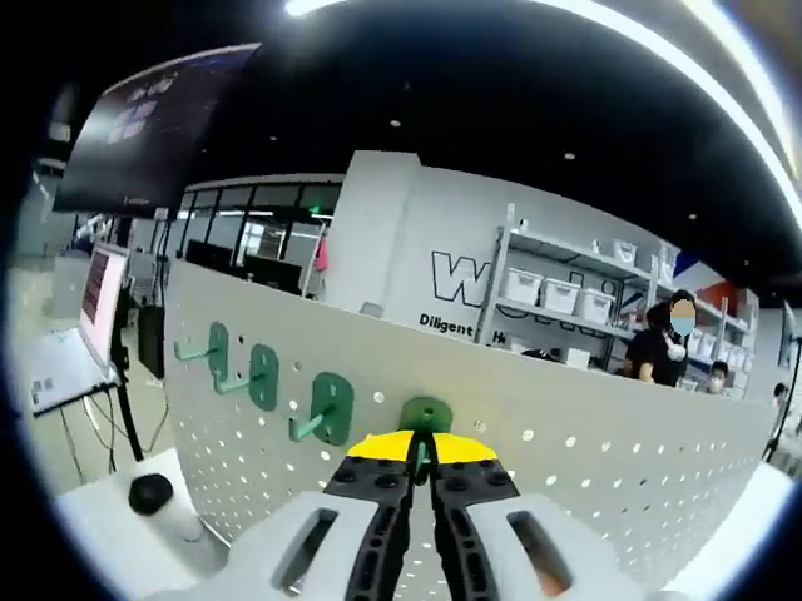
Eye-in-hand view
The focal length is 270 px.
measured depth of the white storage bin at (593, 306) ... 187.5 cm
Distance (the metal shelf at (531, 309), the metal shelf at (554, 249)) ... 60.6 cm
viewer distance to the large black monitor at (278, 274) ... 285.4 cm
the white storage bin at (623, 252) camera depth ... 187.1 cm
